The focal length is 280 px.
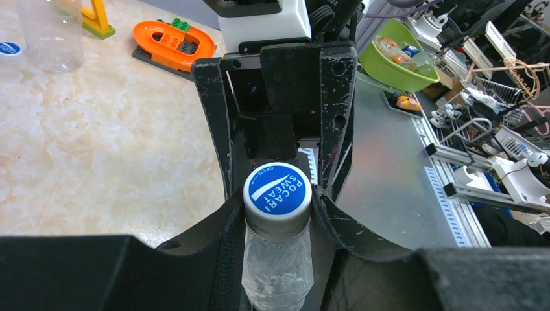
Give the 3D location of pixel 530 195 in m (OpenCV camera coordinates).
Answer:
(0.729, 0.116, 0.806)

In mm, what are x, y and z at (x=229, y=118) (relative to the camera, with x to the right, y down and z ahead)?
(-34, -26, 192)

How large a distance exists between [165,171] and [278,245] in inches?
12.45

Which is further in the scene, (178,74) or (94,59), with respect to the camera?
(178,74)

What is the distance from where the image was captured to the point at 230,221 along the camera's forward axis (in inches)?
3.80

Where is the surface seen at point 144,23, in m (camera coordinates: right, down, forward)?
(-0.253, -0.247, 0.519)

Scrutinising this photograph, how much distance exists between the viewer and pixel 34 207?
1.024 ft

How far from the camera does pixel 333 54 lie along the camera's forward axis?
16.4 cm

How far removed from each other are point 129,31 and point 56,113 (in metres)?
0.234

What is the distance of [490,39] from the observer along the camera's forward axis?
10.394ft

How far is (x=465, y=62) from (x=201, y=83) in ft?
13.026

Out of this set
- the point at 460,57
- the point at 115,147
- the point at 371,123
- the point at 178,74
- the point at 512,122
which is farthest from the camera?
the point at 460,57

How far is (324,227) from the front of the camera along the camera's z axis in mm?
98

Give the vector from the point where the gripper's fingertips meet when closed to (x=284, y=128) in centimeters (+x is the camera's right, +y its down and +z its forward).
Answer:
(0.4, -4.0, 6.8)

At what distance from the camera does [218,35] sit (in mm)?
648

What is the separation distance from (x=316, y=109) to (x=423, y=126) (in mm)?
779

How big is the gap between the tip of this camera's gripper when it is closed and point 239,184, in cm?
6.0

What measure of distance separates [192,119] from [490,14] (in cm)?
447.6

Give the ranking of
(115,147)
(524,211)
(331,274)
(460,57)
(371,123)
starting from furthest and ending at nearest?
(460,57), (524,211), (371,123), (115,147), (331,274)

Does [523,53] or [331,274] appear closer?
[331,274]

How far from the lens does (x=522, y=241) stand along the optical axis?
715 mm

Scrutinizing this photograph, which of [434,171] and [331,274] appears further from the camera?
[434,171]

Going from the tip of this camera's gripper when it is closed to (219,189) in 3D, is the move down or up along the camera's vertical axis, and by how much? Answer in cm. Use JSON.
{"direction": "down", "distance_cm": 3.3}

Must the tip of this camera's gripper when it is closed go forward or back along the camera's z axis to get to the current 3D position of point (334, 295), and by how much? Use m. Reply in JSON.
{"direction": "back", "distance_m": 0.066}

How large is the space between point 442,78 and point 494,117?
803 millimetres

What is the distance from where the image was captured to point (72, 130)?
0.378 m

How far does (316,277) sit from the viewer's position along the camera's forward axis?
0.117 m
